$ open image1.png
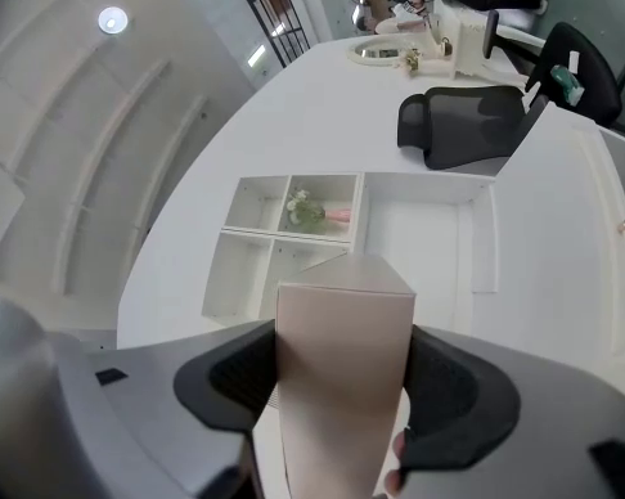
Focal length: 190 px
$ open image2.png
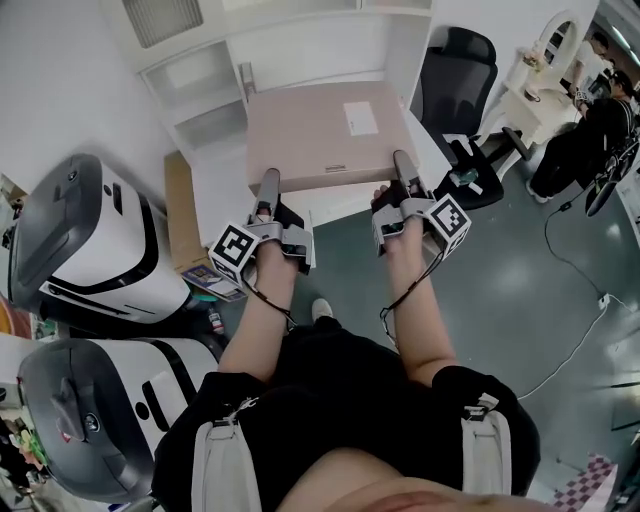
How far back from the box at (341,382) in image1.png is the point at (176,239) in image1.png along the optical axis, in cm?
135.7 centimetres

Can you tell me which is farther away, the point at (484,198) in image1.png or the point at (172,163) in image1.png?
the point at (172,163) in image1.png

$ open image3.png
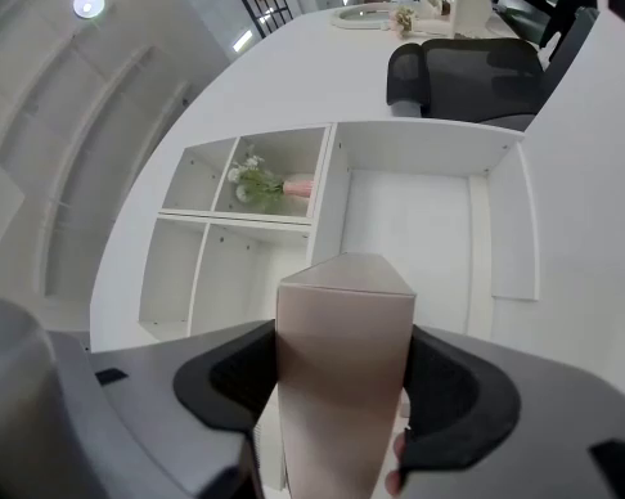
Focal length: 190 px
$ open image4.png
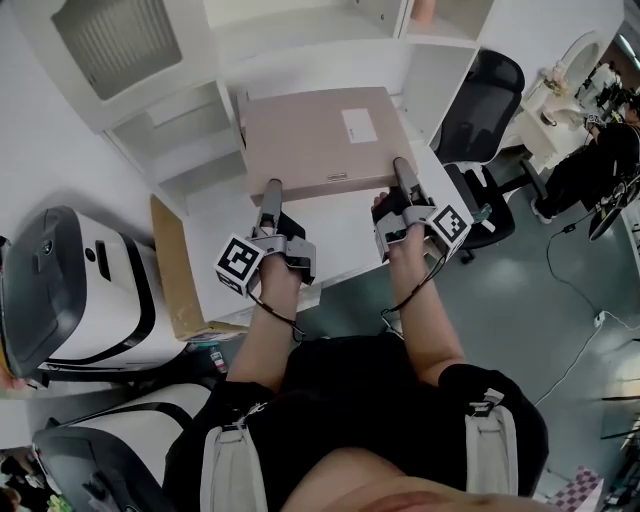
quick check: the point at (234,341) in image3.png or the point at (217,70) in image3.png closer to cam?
the point at (234,341) in image3.png

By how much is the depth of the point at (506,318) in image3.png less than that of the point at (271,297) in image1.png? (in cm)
45.3 centimetres

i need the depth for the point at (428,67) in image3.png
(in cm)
53.0 centimetres

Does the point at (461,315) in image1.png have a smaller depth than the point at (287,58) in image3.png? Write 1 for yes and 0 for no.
1

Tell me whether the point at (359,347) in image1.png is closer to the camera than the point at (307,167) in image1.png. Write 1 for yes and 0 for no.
1

